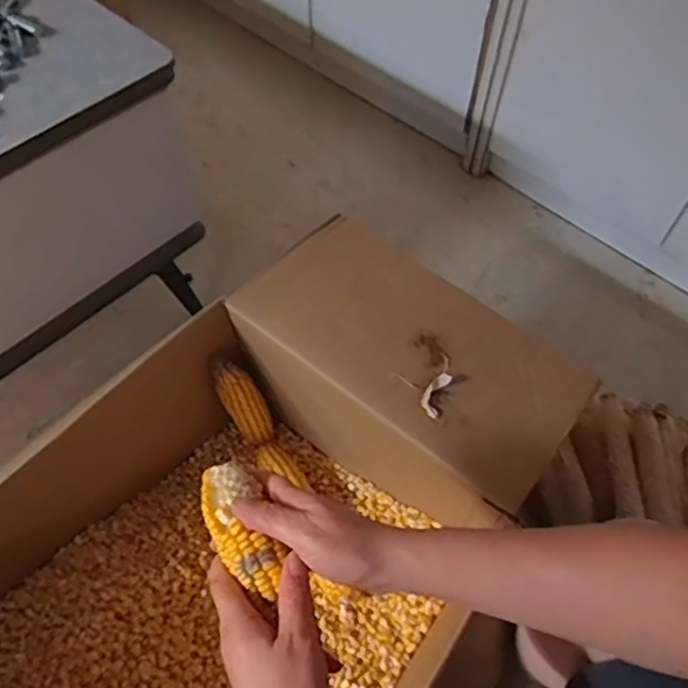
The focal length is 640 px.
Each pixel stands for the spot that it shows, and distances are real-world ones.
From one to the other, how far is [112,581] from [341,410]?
32.1 cm

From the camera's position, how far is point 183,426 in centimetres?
104.7

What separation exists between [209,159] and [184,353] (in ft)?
1.555

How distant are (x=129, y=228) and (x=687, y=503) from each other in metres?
0.893

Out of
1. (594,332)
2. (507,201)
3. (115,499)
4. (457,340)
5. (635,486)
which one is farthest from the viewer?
(507,201)

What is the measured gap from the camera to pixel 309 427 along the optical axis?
877 millimetres

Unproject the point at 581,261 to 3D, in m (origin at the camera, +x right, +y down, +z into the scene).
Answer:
(0.452, -0.157, 1.210)

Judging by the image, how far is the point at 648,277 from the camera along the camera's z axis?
3.845 feet

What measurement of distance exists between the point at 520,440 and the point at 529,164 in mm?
697

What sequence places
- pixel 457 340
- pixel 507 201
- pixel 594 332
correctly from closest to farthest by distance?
pixel 457 340, pixel 594 332, pixel 507 201

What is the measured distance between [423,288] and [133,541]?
1.519 feet

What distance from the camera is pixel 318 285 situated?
0.761 m

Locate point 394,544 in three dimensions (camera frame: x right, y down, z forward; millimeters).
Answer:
(32, 127, 405)

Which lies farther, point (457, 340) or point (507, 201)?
point (507, 201)

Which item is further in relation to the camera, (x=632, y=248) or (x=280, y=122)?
(x=280, y=122)

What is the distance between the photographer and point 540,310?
3.800 ft

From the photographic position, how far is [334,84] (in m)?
1.435

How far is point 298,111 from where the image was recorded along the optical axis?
1.402m

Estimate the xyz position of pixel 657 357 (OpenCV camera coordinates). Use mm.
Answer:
(548, 24, 1109)

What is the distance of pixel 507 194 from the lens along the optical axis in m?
1.279

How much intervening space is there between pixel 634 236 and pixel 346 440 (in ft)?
2.288

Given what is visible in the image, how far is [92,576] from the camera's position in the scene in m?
0.740

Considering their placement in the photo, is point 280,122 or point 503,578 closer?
point 503,578
